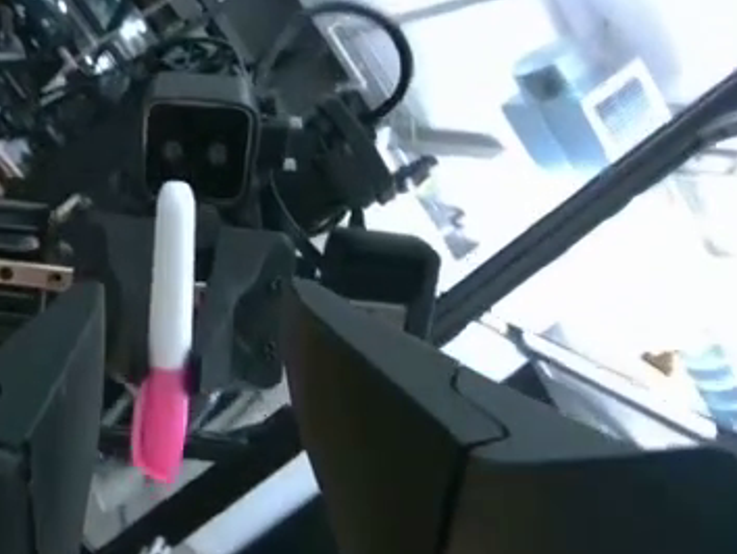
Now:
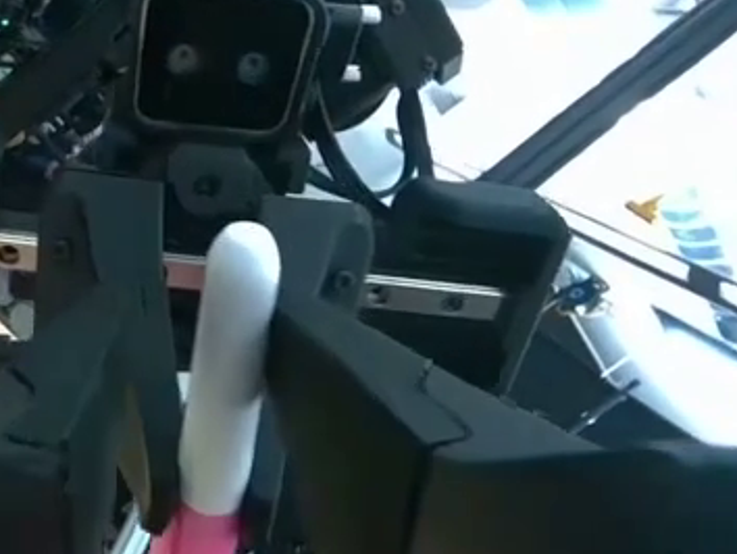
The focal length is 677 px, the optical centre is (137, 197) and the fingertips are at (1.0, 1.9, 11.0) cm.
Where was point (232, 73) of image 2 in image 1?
[205, 158]
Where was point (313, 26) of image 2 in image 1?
[252, 126]
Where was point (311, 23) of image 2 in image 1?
[250, 124]
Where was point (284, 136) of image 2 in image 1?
[243, 203]
